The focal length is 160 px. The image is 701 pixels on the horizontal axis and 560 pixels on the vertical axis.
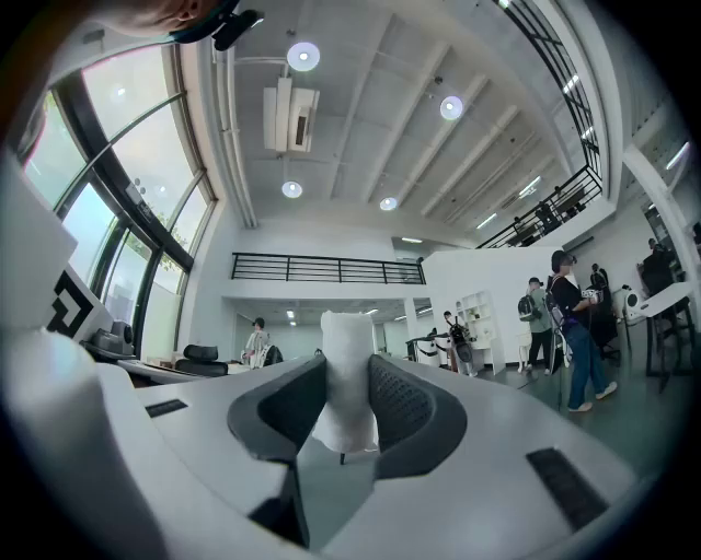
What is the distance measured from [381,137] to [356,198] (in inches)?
92.31

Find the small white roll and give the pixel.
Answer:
(347,377)

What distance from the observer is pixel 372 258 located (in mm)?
5406

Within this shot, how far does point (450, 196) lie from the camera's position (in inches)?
222.66

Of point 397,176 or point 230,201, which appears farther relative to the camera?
point 397,176

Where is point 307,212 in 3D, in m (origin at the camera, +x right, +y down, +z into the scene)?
(-1.462, -2.139, 5.197)

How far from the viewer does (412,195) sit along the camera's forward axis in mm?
5842

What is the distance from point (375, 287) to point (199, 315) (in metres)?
4.308

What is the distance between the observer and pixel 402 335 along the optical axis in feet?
28.961

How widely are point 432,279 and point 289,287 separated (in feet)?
14.084

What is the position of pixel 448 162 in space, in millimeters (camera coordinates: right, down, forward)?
(3290, -3879, 4451)

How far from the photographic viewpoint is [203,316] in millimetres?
2595

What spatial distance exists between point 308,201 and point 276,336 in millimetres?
5991

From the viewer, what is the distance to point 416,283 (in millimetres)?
5487

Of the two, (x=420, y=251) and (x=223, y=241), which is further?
(x=420, y=251)

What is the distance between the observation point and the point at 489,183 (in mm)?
4705

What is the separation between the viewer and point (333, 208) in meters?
5.551

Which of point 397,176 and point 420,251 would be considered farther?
point 420,251
